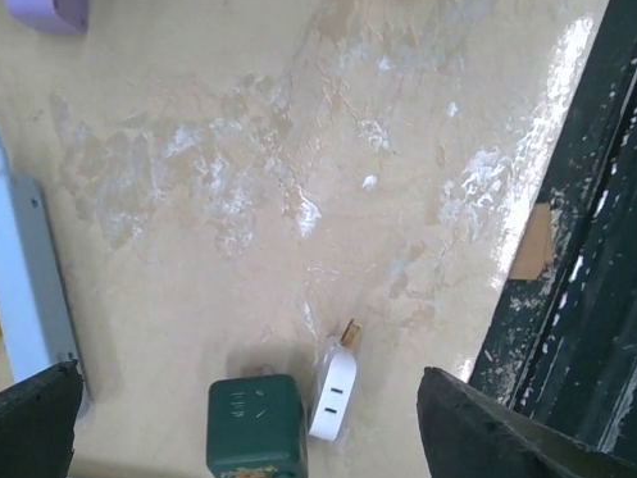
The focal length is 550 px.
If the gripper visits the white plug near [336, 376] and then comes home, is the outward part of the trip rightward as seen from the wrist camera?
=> yes
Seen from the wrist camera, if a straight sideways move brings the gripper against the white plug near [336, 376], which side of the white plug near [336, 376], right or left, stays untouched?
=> right
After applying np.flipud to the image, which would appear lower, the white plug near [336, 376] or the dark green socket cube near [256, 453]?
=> the white plug
